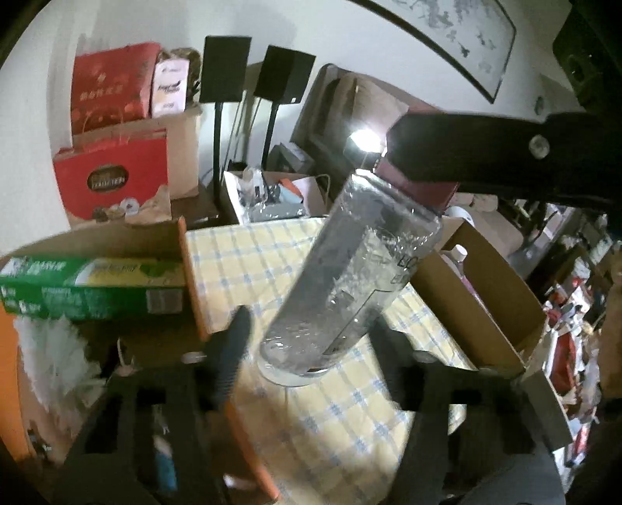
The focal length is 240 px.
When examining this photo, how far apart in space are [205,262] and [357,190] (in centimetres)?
27.6

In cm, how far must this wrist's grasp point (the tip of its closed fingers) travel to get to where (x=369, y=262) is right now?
7.0

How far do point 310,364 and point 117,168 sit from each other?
1.907 ft

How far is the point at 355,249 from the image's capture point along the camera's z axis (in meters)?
0.070

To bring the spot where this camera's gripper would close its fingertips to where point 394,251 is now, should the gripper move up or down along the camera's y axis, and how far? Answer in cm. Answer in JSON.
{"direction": "up", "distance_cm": 3.5}

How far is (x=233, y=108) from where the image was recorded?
0.866 metres

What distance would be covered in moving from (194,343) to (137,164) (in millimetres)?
458

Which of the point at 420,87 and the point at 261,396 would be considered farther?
the point at 420,87

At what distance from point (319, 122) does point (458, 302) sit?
969mm

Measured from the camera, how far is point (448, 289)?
0.328 metres

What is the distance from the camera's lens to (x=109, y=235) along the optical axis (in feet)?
0.591

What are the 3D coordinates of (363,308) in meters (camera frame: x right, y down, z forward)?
(0.019, 0.021, 0.082)

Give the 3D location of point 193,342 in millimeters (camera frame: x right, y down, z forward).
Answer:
(-117, 93, 209)

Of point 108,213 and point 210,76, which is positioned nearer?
point 108,213

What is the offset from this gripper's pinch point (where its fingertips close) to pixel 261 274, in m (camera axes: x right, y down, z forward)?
(-0.061, -0.004, 0.175)

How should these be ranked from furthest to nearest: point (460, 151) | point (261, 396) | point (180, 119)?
point (180, 119), point (261, 396), point (460, 151)

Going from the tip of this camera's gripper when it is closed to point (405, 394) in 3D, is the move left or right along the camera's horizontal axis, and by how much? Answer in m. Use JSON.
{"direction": "right", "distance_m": 0.033}

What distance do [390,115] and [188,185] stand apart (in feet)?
2.791

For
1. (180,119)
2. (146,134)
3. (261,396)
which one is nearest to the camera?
(261,396)

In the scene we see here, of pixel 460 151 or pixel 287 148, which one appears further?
pixel 287 148

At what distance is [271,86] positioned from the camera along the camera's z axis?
0.716 m

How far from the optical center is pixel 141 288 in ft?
0.560

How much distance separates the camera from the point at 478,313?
279 mm

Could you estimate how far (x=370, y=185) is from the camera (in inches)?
2.46

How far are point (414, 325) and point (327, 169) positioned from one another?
2.269 ft

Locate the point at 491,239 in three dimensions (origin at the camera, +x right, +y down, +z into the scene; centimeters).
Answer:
(114.1, -6.9, 118.7)

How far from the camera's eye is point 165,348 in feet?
0.637
